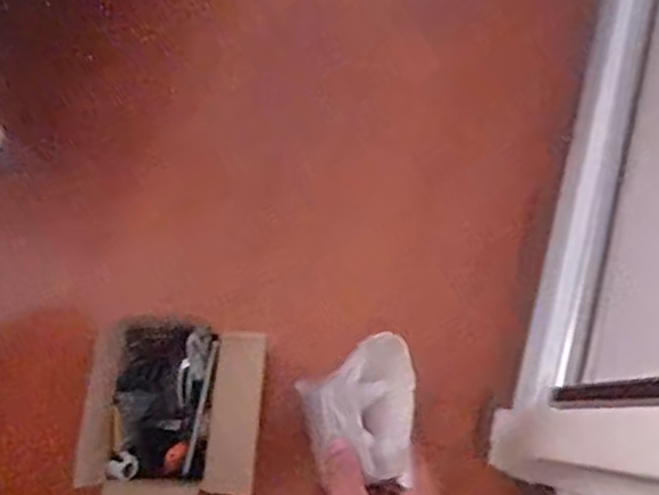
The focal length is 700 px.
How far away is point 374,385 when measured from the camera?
556mm

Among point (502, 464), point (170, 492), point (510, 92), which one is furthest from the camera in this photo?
point (510, 92)

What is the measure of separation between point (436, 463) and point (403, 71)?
489 millimetres

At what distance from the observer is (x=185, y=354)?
0.57 meters

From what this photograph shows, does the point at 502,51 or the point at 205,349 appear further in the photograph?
the point at 502,51

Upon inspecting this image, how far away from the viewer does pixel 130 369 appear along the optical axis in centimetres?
56.8

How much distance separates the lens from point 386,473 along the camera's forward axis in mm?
523

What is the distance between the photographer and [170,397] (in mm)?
567

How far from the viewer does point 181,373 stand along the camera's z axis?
1.862ft

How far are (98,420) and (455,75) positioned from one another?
0.64 metres

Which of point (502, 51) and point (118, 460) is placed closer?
point (118, 460)

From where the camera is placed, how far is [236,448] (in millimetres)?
565

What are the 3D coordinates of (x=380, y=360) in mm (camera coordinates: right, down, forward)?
(37, 82, 514)

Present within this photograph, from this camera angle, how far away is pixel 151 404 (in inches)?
22.28

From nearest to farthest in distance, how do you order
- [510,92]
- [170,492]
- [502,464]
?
[170,492], [502,464], [510,92]

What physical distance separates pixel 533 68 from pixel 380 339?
61.3cm

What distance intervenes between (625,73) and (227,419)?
18.32 inches

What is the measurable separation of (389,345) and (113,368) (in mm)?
229

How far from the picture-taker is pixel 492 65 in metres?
0.95

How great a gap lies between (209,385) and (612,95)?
1.444ft

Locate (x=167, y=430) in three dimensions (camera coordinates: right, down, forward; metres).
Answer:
(-0.132, 0.149, 0.566)

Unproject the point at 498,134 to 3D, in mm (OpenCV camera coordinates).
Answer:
(227, -152, 964)

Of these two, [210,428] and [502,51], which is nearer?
[210,428]
